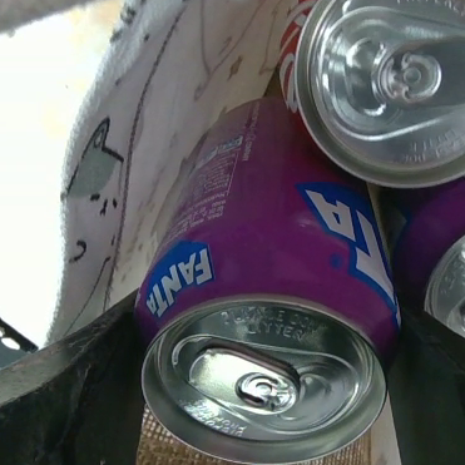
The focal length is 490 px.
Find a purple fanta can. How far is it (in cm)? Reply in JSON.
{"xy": [268, 310], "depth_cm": 9.6}
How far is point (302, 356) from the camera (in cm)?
10.3
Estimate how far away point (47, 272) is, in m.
0.299
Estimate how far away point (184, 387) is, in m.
0.108
